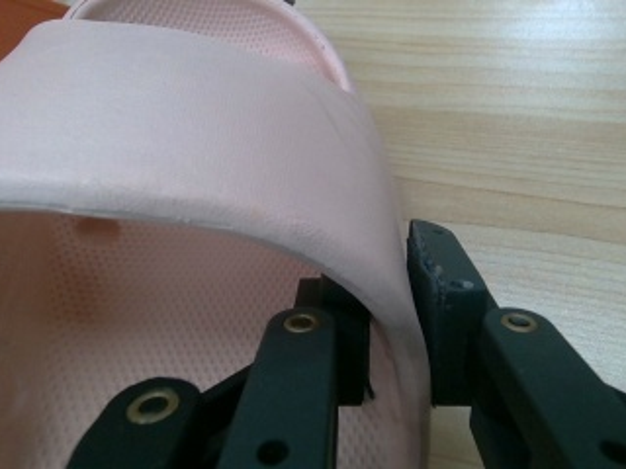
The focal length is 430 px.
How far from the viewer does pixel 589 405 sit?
0.05 meters

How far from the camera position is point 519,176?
14.6 centimetres

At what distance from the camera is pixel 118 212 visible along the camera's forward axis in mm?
64

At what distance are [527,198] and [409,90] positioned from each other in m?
0.07

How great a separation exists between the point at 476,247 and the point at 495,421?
8.3 centimetres

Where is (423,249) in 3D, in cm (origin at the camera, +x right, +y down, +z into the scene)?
(2.4, 0.3, 9.0)

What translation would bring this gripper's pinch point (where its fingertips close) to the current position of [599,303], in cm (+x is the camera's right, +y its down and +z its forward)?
(6.9, 1.5, 1.2)

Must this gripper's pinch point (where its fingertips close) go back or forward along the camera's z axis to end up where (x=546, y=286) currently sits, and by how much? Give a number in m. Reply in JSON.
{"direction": "forward", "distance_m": 0.019}

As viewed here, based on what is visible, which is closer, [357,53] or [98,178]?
[98,178]

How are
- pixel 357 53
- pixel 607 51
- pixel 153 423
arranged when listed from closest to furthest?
pixel 153 423
pixel 607 51
pixel 357 53

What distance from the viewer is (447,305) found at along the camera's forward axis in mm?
74

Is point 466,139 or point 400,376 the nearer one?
point 400,376

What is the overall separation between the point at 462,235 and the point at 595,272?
4.3 centimetres

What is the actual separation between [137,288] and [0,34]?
0.346ft

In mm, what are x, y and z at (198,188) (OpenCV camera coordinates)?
(-17, -7, 66)

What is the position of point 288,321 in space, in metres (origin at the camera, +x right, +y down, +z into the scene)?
(-0.004, 0.015, 0.076)

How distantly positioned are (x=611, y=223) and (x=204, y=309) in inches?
5.47

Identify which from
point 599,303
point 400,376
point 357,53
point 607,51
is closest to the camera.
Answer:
point 400,376

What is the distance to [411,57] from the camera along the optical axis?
7.10 inches

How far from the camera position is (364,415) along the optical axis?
89 millimetres

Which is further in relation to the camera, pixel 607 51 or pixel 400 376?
pixel 607 51

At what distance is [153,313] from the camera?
154mm

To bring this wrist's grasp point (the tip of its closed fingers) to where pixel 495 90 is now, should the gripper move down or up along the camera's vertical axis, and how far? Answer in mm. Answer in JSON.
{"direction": "up", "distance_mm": 63}

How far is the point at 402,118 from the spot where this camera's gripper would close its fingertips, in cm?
8.2

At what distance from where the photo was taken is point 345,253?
71 millimetres

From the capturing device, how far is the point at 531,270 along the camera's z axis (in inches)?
5.24
